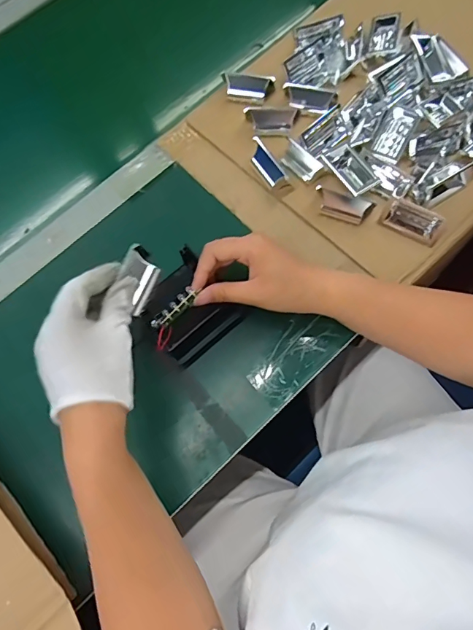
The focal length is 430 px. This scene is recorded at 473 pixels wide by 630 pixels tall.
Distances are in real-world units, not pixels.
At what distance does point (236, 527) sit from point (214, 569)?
0.058 m

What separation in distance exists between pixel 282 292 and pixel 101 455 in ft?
0.663

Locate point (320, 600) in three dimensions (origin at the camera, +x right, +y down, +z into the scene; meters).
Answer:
(0.049, 0.165, 0.245)

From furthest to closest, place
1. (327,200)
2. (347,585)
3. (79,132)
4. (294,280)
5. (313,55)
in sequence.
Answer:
(79,132) > (313,55) > (327,200) > (294,280) > (347,585)

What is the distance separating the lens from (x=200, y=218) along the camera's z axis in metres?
0.502

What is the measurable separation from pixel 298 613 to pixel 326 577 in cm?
2.6

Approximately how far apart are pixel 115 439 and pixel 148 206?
29.6 centimetres

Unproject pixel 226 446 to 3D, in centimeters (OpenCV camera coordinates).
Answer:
(-1.0, 13.0, 42.1)

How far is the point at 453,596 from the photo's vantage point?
0.213m

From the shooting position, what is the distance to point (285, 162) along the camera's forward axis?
493 millimetres

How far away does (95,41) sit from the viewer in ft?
2.955

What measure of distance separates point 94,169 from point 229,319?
35.78 inches

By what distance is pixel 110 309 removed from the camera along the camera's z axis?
1.113 feet

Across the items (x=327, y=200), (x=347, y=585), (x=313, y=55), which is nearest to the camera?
(x=347, y=585)

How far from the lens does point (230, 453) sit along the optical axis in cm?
41.6

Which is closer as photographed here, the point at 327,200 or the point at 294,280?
the point at 294,280

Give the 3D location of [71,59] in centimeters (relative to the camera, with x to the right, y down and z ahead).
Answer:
(-35.6, -55.1, 91.6)

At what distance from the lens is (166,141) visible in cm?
52.5

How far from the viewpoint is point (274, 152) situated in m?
0.502

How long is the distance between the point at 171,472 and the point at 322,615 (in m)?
0.266

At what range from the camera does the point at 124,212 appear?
19.98 inches

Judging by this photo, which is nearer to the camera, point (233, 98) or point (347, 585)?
point (347, 585)

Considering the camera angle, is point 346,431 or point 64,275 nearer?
point 64,275
